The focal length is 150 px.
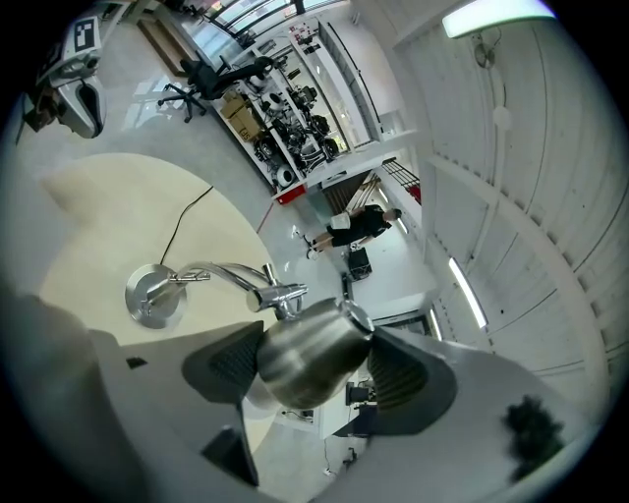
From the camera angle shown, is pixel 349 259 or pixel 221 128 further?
pixel 349 259

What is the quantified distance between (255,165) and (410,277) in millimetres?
4956

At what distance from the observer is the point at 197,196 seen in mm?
422

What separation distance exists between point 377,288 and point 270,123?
486.4 cm

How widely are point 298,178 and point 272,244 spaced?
114.2cm

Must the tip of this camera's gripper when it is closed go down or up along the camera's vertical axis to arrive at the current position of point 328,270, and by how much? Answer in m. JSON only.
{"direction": "down", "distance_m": 0.429}

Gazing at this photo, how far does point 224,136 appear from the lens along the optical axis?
1.551 m

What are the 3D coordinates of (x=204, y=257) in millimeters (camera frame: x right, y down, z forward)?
(-362, 18, 409)

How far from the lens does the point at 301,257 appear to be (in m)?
2.734

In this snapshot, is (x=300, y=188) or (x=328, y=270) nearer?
(x=300, y=188)

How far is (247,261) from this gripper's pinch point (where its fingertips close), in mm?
547

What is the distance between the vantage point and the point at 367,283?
4.777 m

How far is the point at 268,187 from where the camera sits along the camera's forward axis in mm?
2315

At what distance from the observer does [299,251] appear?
274.6 cm

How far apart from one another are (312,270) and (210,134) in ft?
9.210

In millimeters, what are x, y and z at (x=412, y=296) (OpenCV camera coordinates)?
(2845, 1322, 3919)

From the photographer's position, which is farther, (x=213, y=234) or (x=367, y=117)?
(x=367, y=117)

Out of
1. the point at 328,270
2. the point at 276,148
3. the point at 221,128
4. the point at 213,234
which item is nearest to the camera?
the point at 213,234

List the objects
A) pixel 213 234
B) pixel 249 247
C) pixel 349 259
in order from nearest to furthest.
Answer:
1. pixel 213 234
2. pixel 249 247
3. pixel 349 259

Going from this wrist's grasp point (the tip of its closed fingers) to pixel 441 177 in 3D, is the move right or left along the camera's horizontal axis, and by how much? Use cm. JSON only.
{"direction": "right", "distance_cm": 233.5}

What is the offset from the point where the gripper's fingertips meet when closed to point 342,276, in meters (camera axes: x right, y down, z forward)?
(0.832, 0.751, 4.709)

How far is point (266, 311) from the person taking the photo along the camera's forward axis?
23.18 inches

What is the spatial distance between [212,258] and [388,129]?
9.023m

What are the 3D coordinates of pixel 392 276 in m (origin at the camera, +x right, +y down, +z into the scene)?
(2.434, 0.789, 4.476)

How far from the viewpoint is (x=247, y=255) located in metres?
0.584

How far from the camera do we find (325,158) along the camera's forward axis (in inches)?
74.35

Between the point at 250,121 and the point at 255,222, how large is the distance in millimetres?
1394
